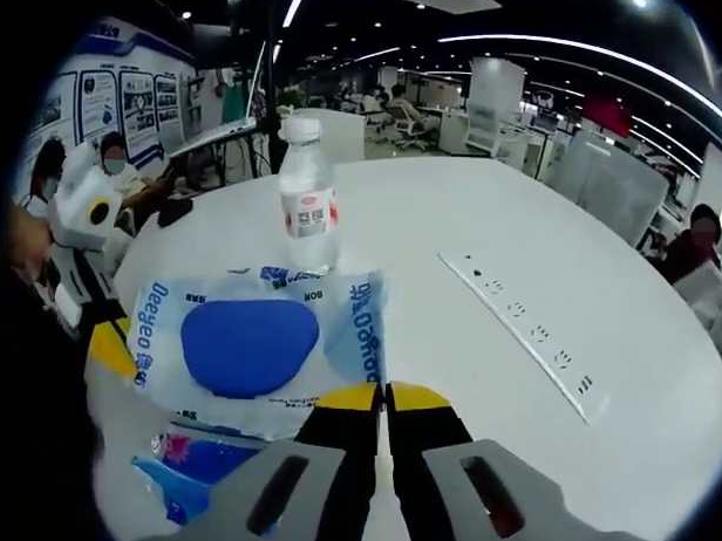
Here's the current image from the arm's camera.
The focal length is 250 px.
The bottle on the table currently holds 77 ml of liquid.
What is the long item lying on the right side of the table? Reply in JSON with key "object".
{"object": "power strip"}
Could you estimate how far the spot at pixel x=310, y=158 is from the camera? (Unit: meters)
About 0.21 meters
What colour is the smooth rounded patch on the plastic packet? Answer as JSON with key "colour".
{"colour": "blue"}
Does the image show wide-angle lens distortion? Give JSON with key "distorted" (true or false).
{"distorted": true}
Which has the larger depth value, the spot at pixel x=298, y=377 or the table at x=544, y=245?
The table at x=544, y=245
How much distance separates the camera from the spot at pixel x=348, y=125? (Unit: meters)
About 1.82 meters
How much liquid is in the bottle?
The bottle holds 77 ml of liquid.
